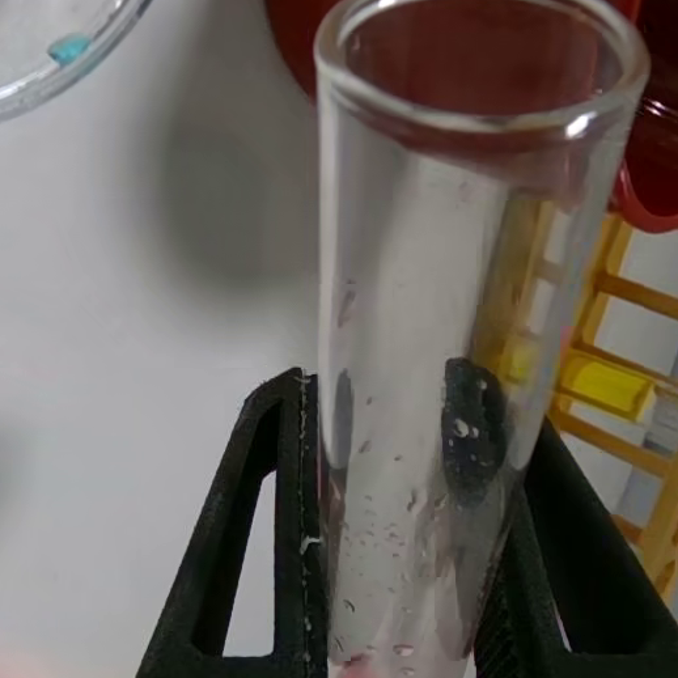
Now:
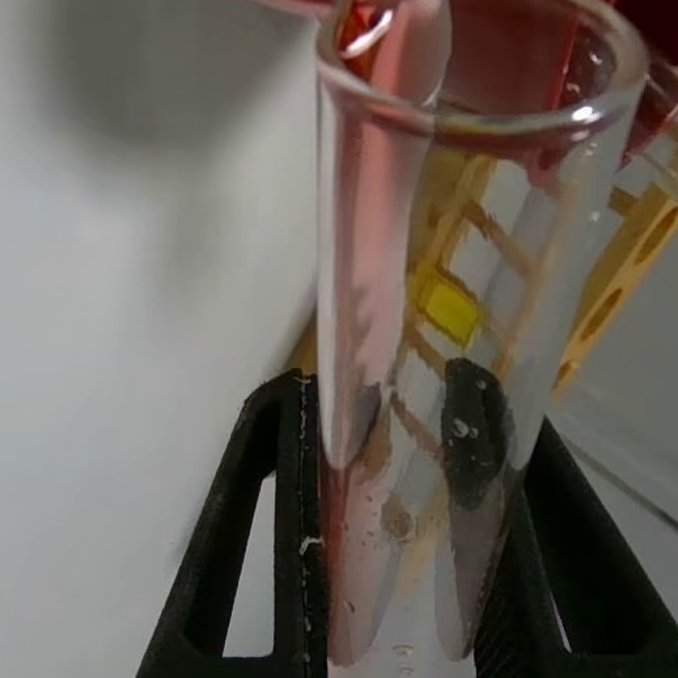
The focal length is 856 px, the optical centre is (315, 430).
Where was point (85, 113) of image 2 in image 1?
[192, 263]
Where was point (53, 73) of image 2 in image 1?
[158, 236]
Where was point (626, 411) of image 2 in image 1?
out of view
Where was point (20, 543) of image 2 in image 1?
hidden
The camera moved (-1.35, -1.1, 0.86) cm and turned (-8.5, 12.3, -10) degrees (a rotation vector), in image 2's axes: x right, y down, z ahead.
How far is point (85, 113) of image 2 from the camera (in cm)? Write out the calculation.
In image 1: (192, 263)
Lens distortion: small
Corrected for the turn = (192, 263) rotated by (8.5, -12.3, 10) degrees = (33, 75)
Parallax in x = 33 - 85 = -52 px
Pixels from centre = 33 - 315 = -282 px
Depth = (focal length * move right - pixels from centre * move ahead) / parallax = (856 * (-1.35) - (-282) * 0.86) / (-52) = (-1155.6 - (-242.52)) / (-52) = -913.08 / (-52) = 17.6 cm
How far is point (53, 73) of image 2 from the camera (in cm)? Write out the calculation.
In image 1: (158, 236)
Lens distortion: small
Corrected for the turn = (158, 236) rotated by (8.5, -12.3, 10) degrees = (-2, 35)
Parallax in x = -2 - 53 = -55 px
Pixels from centre = -2 - 315 = -317 px
Depth = (focal length * move right - pixels from centre * move ahead) / parallax = (856 * (-1.35) - (-317) * 0.86) / (-55) = (-1155.6 - (-272.62)) / (-55) = -882.98 / (-55) = 16.1 cm
